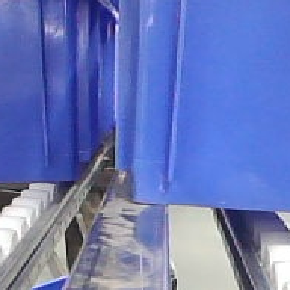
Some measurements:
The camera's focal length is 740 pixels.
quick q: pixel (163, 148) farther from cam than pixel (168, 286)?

yes

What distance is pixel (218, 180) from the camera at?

approximately 42.1 cm

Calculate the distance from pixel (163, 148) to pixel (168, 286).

approximately 11.8 cm

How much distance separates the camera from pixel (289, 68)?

approximately 40.3 cm

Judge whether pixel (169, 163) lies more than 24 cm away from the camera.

yes

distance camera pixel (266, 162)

approximately 41.8 cm

